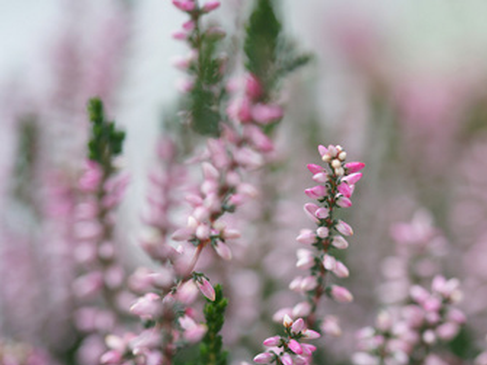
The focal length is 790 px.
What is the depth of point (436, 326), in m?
0.183
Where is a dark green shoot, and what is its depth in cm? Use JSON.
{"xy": [215, 348], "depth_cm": 15.5}
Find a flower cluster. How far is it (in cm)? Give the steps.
Location: (326, 231)
Endpoints: (311, 326), (339, 146)
Size in pixels = sqrt((339 - 311)**2 + (326 - 146)**2) = 182 px
Actual size ~ 3.6 cm
Distance = focal length * actual size / size in pixels = 790 * 3.6 / 182 = 15.6 cm
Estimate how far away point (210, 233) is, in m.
0.153
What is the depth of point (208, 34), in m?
0.172
